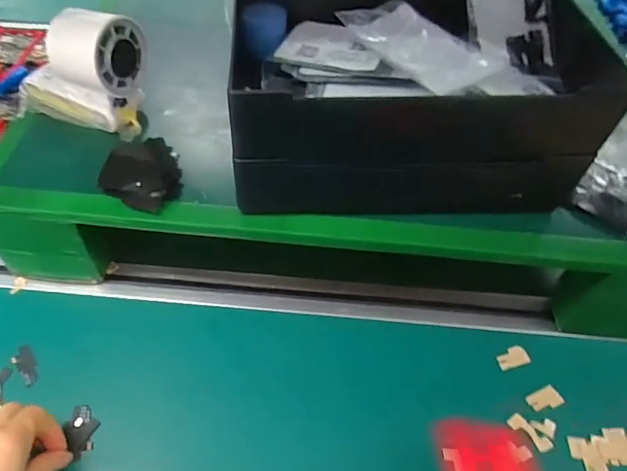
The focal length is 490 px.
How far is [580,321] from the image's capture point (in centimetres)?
43.9

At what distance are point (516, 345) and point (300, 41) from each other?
12.57 inches

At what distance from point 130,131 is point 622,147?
1.429ft

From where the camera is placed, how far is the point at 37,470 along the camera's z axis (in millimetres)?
313

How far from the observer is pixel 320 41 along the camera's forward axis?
0.402 m

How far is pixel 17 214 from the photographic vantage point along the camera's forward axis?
378mm

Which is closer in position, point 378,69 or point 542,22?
point 378,69

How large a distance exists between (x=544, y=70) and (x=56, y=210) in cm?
39.5

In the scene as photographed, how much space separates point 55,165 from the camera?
394mm

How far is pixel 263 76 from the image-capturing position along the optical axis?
1.253 ft

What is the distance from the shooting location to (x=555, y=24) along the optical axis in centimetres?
41.2

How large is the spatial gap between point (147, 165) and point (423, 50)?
0.752 ft

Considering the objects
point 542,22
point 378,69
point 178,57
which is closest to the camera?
point 378,69

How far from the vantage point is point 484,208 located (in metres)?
0.415

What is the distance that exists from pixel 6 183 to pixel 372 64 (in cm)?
30.1

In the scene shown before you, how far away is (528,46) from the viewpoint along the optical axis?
0.404 m

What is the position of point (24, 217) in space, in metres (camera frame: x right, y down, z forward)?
(-0.235, -0.014, 0.379)

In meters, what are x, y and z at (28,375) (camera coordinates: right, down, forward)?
(-0.242, 0.119, 0.391)

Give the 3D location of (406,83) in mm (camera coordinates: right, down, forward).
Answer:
(64, -105, 355)

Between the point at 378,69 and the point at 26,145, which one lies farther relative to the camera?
the point at 26,145

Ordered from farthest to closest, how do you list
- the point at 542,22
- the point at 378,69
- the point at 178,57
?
the point at 178,57, the point at 542,22, the point at 378,69

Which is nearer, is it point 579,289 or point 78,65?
point 78,65

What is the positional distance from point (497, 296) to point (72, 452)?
40.5 cm
